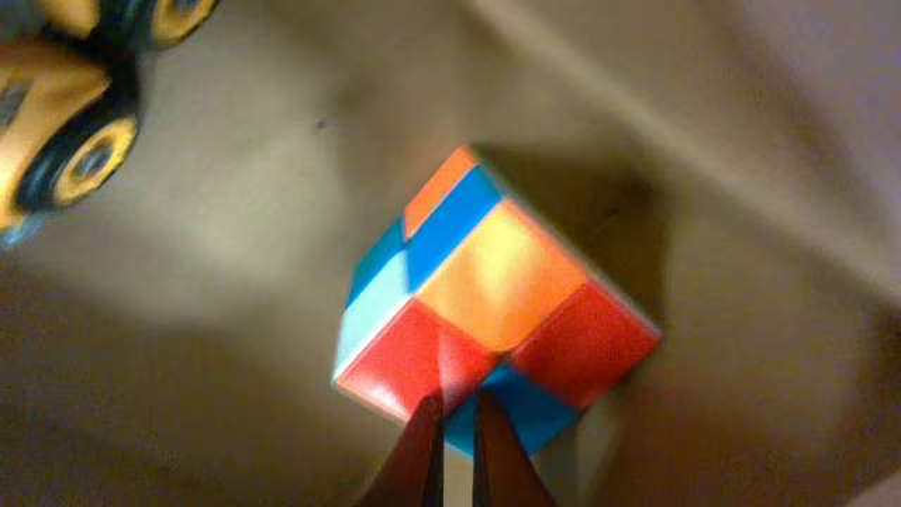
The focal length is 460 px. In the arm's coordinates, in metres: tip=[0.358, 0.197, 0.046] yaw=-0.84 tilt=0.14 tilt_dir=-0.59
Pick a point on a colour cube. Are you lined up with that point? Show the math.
Colour cube: at (483, 310)
Where the gripper would land: (424, 297)
Offset right in the image ≈ 0.006 m
Offset up in the image ≈ 0.025 m (as if seen from straight overhead; perspective puts the point's pixel below the landing spot)
Image right, in the arm's axes = (cos(yaw), sin(yaw)) = (cos(-0.84), sin(-0.84)) = (0.667, -0.745)
Image up, in the arm's axes = (-sin(yaw), cos(yaw)) = (0.745, 0.667)
Move = offset right * image right + offset up * image up = 0.006 * (0.667, -0.745) + 0.025 * (0.745, 0.667) = (0.023, 0.012) m
Target = tip + move = (0.358, 0.197) + (0.023, 0.012) = (0.381, 0.209) m
Length of the move = sqrt(0.023^2 + 0.012^2) = 0.026 m
Lined up (within 0.02 m)? 0.026 >= 0.02, so no
